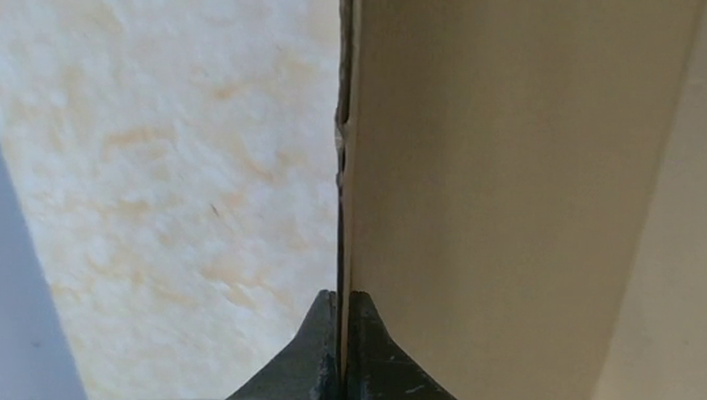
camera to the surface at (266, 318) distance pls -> Around 15.8 in.
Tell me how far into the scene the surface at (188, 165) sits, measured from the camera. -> Around 15.6 in.
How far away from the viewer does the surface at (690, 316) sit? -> Around 10.9 in.
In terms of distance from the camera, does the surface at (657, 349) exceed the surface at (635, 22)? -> Yes.
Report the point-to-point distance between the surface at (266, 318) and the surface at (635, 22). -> Around 11.4 in.
